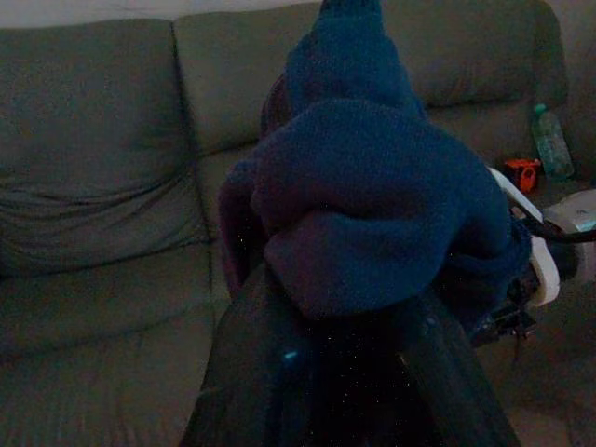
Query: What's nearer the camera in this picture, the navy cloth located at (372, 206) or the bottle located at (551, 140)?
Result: navy cloth
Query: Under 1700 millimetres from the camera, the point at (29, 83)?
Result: yes
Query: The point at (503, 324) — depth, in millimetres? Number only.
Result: 254
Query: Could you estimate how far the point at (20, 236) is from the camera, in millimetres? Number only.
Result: 853
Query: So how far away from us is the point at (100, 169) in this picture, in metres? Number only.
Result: 0.877
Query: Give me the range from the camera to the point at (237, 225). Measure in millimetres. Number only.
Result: 93
